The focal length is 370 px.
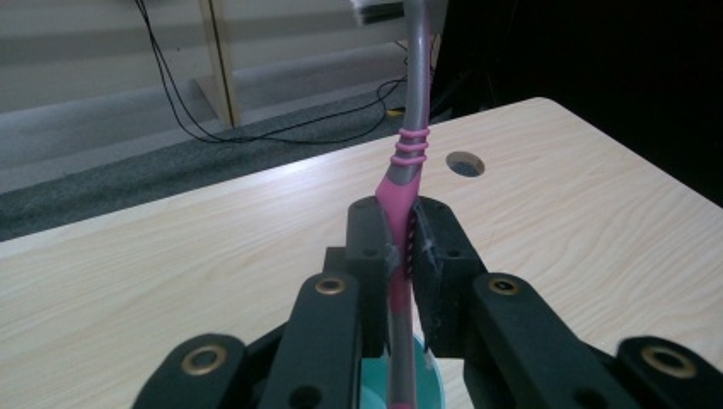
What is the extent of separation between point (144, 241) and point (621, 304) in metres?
0.451

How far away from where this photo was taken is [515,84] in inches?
53.41

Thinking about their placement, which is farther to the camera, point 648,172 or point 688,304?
point 648,172

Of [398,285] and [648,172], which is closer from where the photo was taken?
[398,285]

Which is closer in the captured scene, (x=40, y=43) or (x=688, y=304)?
(x=688, y=304)

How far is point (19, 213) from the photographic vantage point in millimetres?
1153

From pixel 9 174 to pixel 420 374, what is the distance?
1.631 meters

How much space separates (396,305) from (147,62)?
1.413m

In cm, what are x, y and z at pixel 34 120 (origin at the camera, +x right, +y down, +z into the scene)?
(-128.5, -33.4, 144.3)

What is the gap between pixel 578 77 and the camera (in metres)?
1.127

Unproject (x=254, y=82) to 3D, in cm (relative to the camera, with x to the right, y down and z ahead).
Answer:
(-52.9, -60.5, 182.5)

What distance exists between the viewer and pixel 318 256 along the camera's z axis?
1.151 ft

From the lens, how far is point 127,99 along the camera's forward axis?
1.596m

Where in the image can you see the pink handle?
(401, 200)

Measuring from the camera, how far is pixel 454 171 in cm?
45.8

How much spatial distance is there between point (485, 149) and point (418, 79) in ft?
1.439

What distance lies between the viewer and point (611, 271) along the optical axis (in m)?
0.371

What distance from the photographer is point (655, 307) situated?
1.141 ft

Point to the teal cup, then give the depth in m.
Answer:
[427, 377], 0.194 m
